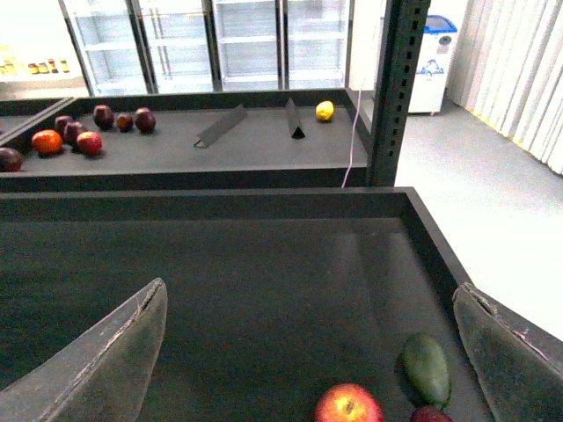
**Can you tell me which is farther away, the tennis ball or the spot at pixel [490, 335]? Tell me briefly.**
I can't see the tennis ball here.

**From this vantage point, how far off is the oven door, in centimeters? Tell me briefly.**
No oven door in view, so I can't say.

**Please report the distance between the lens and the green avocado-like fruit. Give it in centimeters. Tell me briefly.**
The green avocado-like fruit sits about 45.7cm away.

